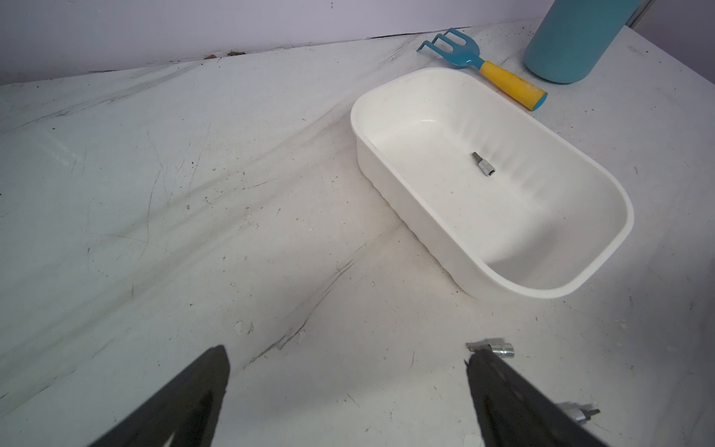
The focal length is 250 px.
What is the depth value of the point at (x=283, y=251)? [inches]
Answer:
About 10.0in.
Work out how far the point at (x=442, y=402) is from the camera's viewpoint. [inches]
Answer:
About 7.6in.
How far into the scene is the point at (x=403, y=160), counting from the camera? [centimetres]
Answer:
About 31.0cm.
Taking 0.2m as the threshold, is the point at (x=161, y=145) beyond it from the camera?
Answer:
Yes.
